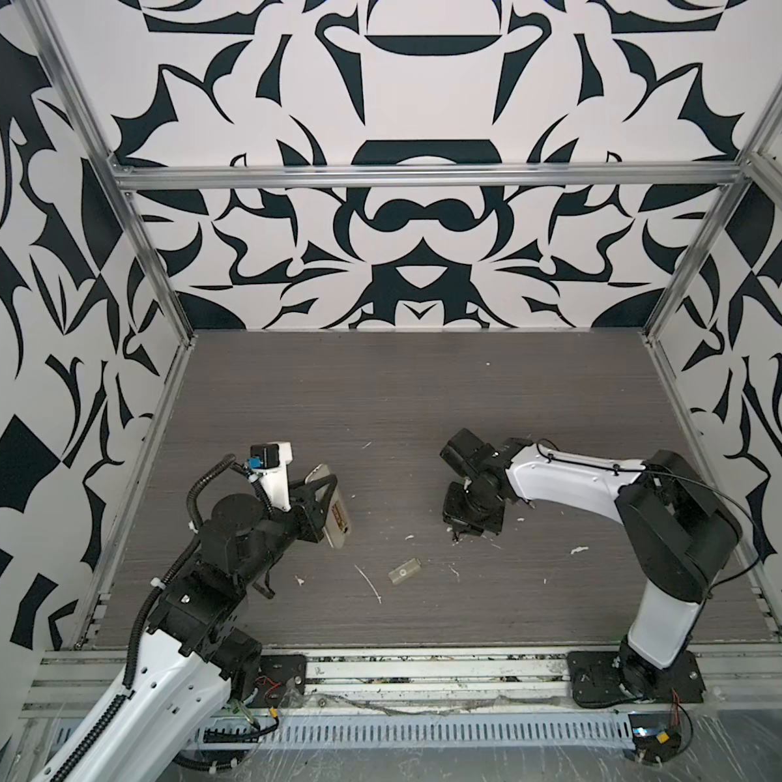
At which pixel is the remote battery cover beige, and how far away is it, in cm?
(412, 566), 86.6 cm
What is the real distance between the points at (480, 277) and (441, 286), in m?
0.094
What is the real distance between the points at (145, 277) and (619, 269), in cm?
107.3
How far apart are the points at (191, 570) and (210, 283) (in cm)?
75.6
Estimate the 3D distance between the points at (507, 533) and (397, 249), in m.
0.635
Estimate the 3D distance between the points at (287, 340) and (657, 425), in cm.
87.1
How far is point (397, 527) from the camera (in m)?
0.917
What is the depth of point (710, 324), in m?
1.062
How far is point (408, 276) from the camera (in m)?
1.158
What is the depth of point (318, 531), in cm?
66.0
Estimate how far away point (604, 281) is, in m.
1.171
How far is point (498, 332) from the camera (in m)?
1.269
